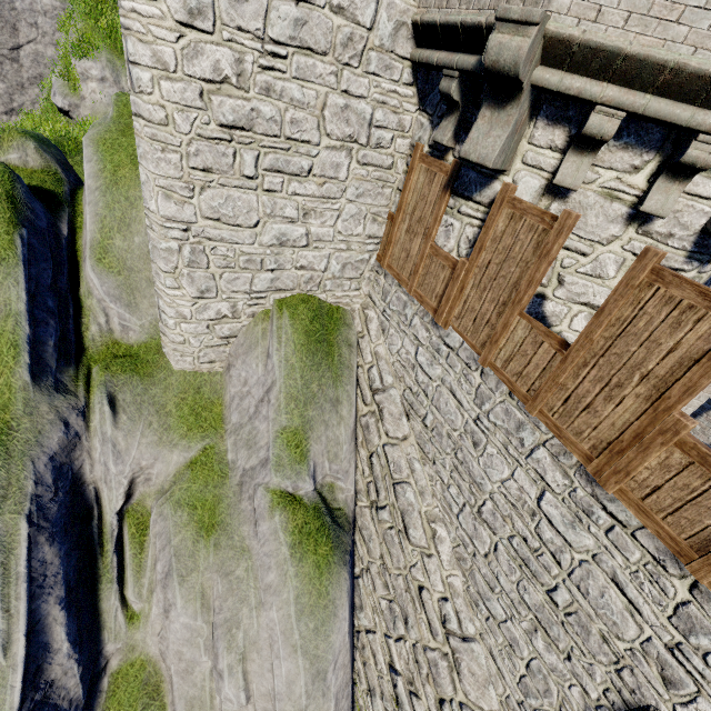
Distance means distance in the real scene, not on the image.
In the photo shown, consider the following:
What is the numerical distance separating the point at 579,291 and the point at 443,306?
192 centimetres

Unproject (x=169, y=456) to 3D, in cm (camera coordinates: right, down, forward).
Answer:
(-366, 198, 700)

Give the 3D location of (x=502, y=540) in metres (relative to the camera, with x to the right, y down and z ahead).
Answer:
(2.17, 2.73, 5.25)

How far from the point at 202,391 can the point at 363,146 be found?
5492 mm

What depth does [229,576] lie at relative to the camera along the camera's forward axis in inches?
250

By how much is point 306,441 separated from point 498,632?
14.0ft

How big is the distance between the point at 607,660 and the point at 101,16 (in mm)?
31488

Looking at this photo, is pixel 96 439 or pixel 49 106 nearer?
pixel 96 439

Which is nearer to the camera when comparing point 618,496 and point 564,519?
point 618,496

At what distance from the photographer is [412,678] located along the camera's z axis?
7082 mm

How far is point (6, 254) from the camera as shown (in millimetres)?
5848

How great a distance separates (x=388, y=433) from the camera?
7.28 meters

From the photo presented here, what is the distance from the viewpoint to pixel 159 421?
6984 millimetres

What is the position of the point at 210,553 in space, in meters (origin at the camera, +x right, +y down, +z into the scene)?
(-2.64, 3.61, 6.47)

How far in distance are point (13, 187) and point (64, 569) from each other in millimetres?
6673

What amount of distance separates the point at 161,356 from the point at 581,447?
24.0ft

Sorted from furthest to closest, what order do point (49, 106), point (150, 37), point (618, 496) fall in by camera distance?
point (49, 106) → point (150, 37) → point (618, 496)

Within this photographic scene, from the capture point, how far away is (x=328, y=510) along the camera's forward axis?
22.6 feet

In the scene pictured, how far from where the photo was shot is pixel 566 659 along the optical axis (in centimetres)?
454

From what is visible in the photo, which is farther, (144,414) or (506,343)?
(144,414)

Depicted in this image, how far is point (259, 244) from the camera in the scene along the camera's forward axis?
6125 millimetres

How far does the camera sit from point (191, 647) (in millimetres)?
6535

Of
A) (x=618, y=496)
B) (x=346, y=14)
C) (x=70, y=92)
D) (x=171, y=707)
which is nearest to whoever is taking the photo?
(x=618, y=496)
